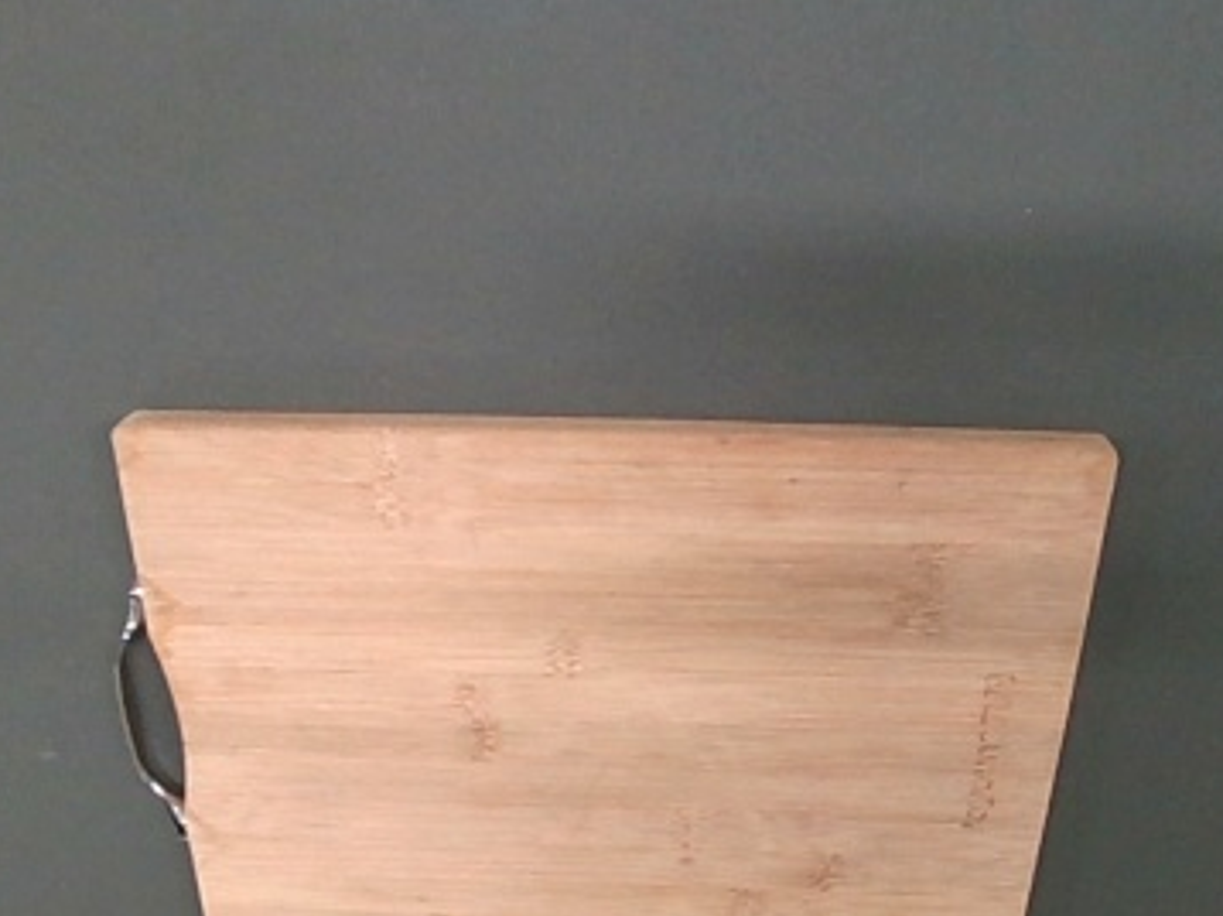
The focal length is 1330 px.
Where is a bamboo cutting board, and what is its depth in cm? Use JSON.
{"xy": [674, 705], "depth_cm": 47.9}
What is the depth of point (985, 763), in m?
0.486
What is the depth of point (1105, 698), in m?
0.485
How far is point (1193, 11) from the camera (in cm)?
37.5
